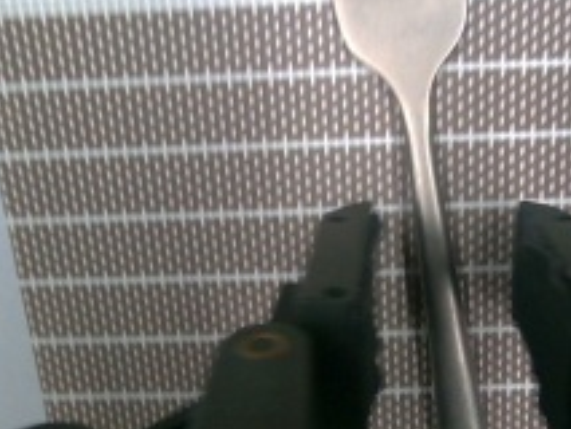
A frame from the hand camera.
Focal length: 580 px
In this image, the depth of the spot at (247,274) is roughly 11.8 centimetres.
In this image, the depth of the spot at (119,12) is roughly 11.0 centimetres.
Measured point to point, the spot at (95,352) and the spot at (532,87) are 10.2 centimetres apart.
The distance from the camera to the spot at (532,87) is 9.9 centimetres.
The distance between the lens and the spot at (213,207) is 11.6 centimetres.
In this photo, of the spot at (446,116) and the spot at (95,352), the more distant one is the spot at (95,352).
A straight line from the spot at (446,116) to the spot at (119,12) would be 6.1 centimetres long.
